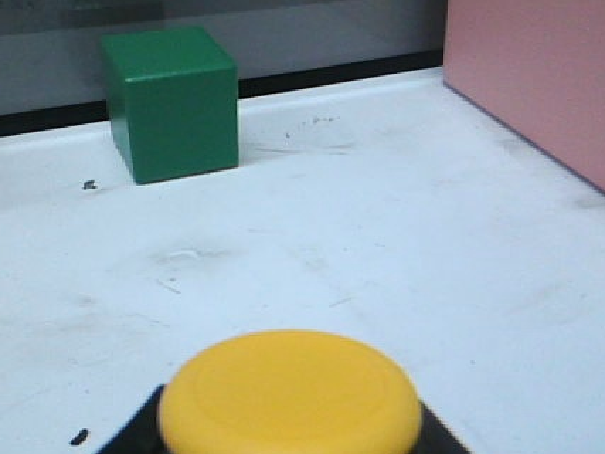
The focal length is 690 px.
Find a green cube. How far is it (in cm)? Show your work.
Pixel: (170, 80)
Opposite edges: (166, 30), (181, 174)
Apparent size = √((181 − 166)² + (174 − 30)²) = 145 px
True size ≈ 6.5 cm
Distance = focal length × true size / apparent size = 690 × 6.5 / 145 = 30.9 cm
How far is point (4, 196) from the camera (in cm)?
29.4
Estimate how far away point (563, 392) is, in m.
0.223
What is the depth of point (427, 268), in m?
0.271
